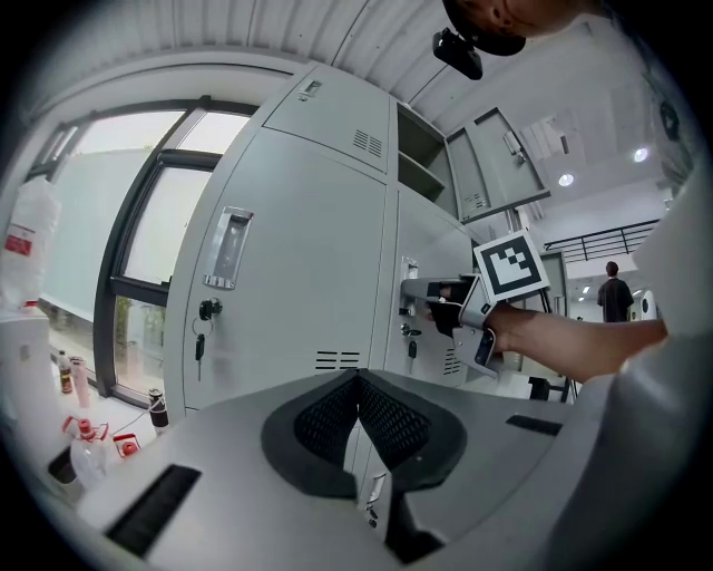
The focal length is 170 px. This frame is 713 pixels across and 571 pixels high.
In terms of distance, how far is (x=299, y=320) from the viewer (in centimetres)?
21.5

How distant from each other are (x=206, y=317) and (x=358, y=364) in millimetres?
212

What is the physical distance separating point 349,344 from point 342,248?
0.15 meters

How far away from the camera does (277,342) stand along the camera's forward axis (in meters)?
0.20

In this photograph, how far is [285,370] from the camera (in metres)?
0.20

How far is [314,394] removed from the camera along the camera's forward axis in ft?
0.25

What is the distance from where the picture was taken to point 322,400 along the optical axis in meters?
0.07

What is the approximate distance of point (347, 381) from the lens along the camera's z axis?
94 millimetres

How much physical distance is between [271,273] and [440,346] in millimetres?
352

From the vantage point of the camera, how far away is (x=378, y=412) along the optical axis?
0.08 m

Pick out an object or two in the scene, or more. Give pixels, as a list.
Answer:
- person (613, 296)

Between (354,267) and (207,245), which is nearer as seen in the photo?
(207,245)

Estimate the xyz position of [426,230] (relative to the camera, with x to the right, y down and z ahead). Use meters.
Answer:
(0.153, -0.126, 0.348)

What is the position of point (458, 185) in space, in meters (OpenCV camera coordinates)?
(0.338, -0.339, 0.463)

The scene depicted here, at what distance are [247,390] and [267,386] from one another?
0.03m

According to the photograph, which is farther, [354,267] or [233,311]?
[354,267]

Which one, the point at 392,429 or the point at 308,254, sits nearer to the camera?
the point at 392,429

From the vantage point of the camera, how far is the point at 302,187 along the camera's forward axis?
0.768 feet
